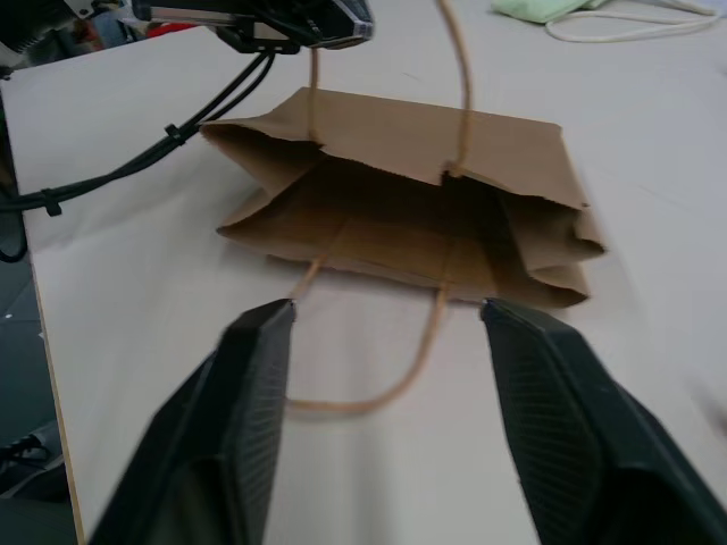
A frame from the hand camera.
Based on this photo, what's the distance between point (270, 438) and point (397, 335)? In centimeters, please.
approximately 18.0 centimeters

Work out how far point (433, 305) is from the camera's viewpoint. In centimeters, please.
approximately 26.1 centimeters

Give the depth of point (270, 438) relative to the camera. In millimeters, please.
approximately 74 millimeters

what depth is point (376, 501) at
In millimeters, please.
approximately 190 millimeters

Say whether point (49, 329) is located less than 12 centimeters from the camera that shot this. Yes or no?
no

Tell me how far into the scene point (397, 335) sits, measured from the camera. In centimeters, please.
approximately 25.0 centimeters

